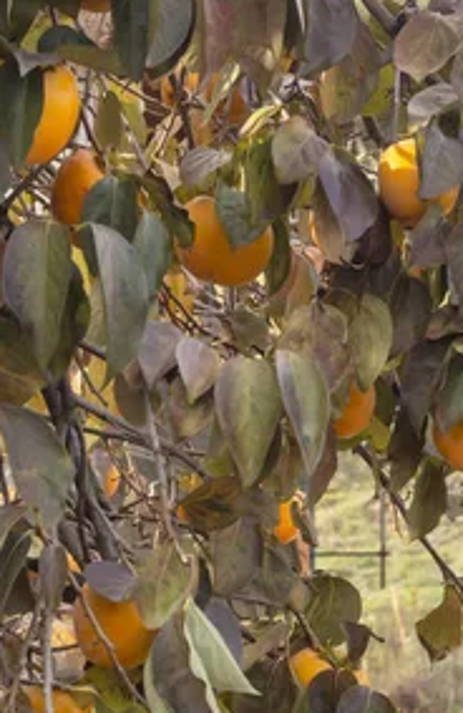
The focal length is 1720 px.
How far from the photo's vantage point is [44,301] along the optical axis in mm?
935

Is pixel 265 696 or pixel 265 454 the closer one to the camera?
pixel 265 454

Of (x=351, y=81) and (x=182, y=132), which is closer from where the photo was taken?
(x=351, y=81)

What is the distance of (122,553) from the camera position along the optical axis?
124 centimetres

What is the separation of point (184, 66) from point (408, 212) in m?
0.33

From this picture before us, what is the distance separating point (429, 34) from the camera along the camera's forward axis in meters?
1.16

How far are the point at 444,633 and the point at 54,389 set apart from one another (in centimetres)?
52

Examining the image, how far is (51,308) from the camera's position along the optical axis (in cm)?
94

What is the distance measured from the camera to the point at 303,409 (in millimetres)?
1001

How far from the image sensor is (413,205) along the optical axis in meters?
1.20

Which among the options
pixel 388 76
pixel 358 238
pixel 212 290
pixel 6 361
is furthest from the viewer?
pixel 212 290

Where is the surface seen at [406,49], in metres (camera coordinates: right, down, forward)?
(0.12, -0.21, 1.15)

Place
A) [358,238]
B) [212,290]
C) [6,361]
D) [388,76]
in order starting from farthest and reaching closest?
[212,290]
[388,76]
[358,238]
[6,361]

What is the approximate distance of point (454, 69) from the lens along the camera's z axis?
1.14 metres

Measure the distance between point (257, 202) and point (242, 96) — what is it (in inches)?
11.1

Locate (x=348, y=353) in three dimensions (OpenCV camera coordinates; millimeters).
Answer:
(77, -2, 1134)

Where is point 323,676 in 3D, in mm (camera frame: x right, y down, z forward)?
(69, 239, 1277)

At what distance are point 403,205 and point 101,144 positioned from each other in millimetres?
215

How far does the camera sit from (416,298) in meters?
1.24

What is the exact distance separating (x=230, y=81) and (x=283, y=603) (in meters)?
0.40

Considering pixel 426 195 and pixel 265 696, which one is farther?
pixel 265 696

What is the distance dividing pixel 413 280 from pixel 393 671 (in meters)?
18.1

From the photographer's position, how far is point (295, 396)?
1002 mm
